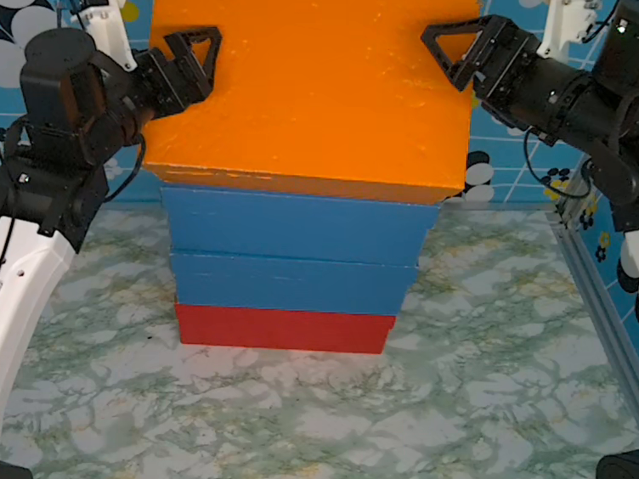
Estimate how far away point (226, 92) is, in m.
0.652
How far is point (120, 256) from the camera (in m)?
1.158
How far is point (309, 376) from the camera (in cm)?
99.8
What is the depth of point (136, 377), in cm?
99.9
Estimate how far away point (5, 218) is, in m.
0.498
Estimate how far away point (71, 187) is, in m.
0.506
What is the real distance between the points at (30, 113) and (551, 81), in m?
0.434
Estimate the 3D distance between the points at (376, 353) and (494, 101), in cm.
55.1
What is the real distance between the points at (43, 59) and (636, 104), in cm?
44.5
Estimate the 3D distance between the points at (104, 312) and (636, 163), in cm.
82.6
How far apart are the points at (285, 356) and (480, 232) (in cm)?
47.3
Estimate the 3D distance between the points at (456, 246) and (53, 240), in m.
0.874
